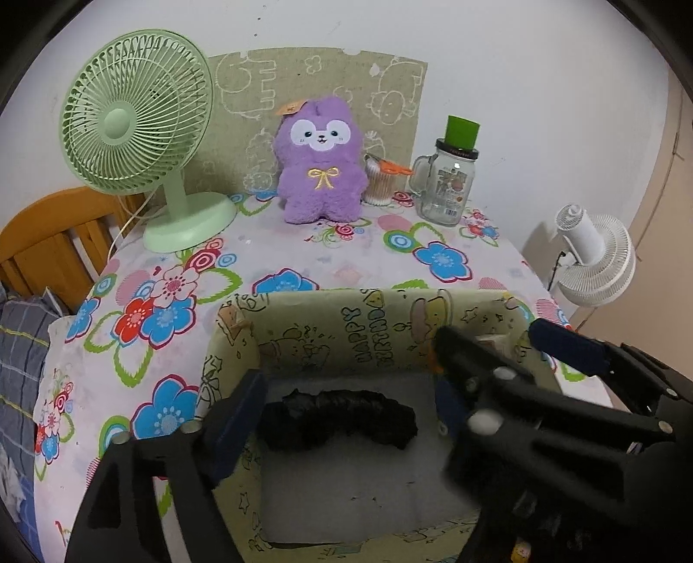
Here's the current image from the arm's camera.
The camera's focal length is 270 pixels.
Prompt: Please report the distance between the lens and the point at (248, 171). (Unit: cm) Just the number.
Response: 43.8

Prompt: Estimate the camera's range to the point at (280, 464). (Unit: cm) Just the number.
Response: 16.0

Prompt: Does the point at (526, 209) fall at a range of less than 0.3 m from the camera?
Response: no

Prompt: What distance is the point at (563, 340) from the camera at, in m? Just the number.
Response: 0.112

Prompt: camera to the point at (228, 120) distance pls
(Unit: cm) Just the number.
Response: 35.5

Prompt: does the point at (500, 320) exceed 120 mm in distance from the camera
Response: yes

